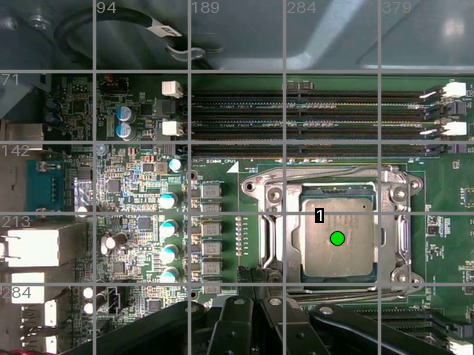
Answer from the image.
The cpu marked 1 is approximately 4.1 centimeters in width.
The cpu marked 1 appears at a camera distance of 16.0 centimeters.
